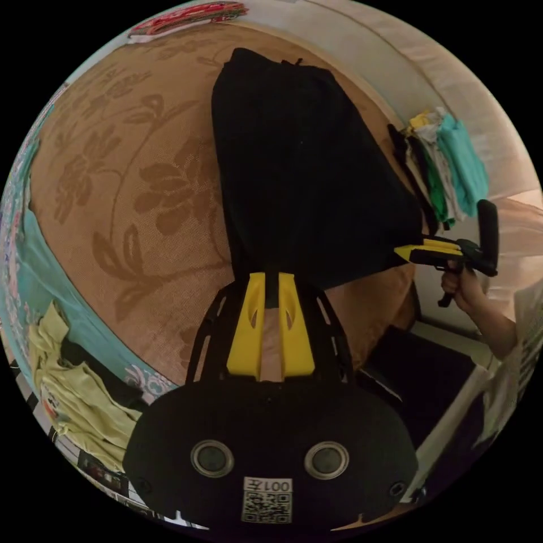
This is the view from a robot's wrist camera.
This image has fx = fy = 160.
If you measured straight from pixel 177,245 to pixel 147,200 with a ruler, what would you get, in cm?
Somewhere around 8.3 centimeters.
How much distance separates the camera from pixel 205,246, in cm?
Roughly 20.1 centimeters from the viewpoint.
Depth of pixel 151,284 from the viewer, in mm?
The depth is 183 millimeters.
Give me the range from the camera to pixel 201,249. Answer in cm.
Close to 20.0 centimeters.
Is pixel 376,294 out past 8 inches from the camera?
yes
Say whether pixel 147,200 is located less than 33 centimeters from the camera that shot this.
yes
